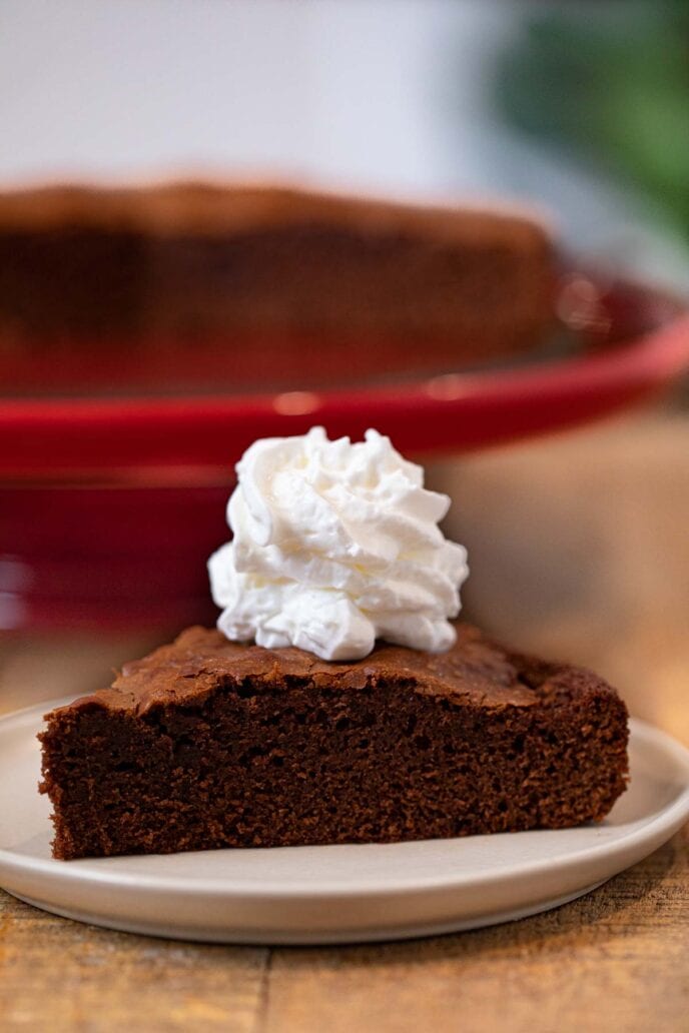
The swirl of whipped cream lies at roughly 14.1 in from the camera.
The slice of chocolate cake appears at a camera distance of 14.0 in.
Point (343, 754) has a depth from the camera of 14.0 in.
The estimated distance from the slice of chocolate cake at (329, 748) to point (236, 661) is 0.9 in.
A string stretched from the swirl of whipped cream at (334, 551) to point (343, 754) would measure 1.5 in.
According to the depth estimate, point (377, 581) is 14.2 in from the camera.
